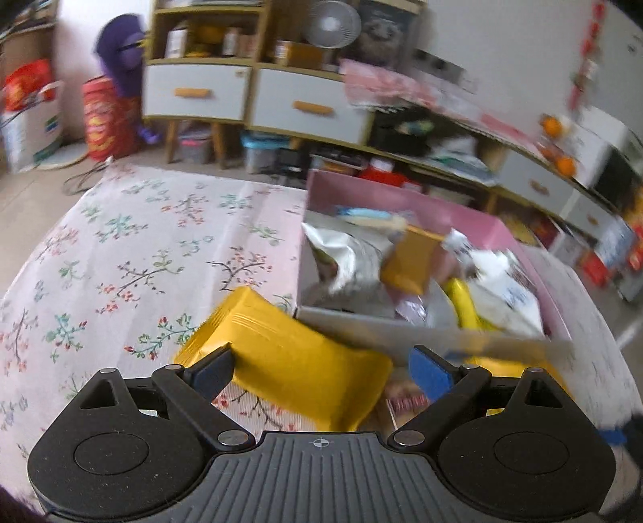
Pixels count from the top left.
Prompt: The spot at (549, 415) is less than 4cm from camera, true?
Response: No.

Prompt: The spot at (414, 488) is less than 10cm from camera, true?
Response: Yes.

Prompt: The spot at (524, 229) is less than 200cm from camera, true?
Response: Yes.

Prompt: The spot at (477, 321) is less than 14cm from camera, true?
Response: No.

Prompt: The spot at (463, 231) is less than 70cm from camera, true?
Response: Yes.

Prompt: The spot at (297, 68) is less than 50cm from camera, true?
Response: No.

